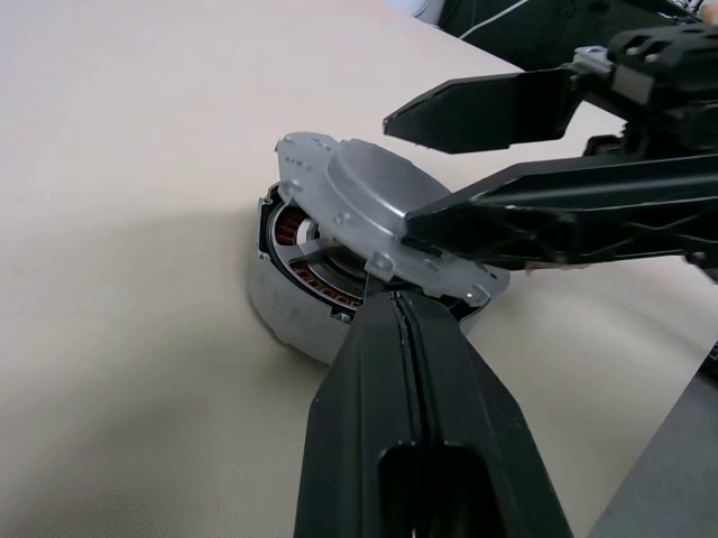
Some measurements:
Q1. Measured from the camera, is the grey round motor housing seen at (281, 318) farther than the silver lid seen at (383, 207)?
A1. Yes

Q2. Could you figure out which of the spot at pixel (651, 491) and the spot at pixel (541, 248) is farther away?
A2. The spot at pixel (651, 491)

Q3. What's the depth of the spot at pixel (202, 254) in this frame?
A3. 18.6 cm

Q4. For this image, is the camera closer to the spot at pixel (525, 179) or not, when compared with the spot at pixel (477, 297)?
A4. Yes

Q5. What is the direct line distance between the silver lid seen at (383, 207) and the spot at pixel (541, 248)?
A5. 4.4 cm

